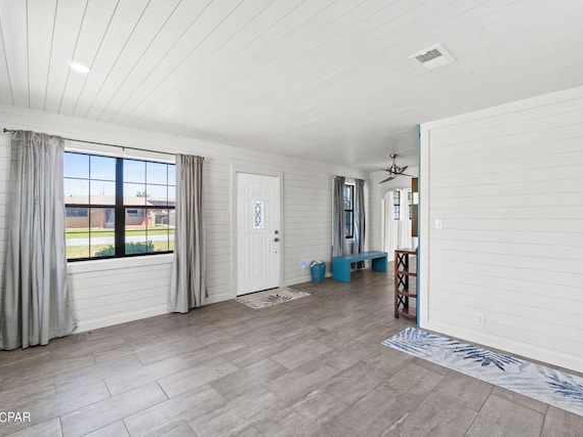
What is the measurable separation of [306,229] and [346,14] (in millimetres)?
4577

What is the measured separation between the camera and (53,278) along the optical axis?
320cm

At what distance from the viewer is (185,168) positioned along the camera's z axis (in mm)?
4125

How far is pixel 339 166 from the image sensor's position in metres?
6.68

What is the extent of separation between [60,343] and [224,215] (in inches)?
101

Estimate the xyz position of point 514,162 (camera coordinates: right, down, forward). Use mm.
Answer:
(2266, -573, 2995)

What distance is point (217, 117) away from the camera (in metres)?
3.40

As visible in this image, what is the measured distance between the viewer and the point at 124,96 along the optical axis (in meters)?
2.80

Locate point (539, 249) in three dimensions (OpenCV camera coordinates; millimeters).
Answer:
(2405, 298, 2869)

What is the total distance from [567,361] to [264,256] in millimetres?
4003

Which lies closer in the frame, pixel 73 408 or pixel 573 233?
pixel 73 408

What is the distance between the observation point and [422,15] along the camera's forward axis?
1662 mm

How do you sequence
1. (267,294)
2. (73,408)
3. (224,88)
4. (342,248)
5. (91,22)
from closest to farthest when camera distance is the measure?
(91,22)
(73,408)
(224,88)
(267,294)
(342,248)

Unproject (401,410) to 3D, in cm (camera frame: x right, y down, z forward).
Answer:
(78, 138, 209)

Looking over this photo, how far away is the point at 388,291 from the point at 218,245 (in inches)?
125

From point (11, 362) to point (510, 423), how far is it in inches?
165

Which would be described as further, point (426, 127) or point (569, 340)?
point (426, 127)

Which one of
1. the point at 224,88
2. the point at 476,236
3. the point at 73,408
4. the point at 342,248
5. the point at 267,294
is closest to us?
the point at 73,408

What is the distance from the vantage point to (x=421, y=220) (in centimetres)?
363

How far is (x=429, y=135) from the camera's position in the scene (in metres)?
3.56

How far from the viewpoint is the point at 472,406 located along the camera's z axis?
7.06 feet

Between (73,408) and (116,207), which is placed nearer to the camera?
(73,408)

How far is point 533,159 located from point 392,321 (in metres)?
2.39
